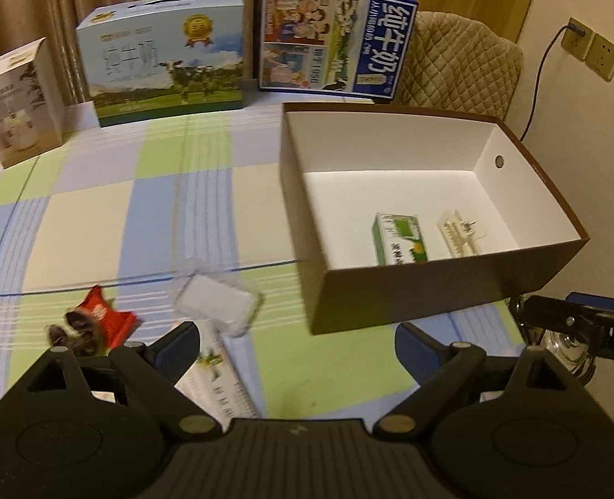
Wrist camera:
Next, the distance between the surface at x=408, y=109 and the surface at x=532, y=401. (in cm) Best guess: 43 centimeters.
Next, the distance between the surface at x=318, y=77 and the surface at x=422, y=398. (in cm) Best guess: 64 centimeters.
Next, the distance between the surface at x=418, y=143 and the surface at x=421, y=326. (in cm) Best guess: 27 centimeters.
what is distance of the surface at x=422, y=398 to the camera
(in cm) That's 7 centimeters.
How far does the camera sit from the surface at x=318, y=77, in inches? Around 23 inches.
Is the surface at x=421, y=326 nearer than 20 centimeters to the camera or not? no
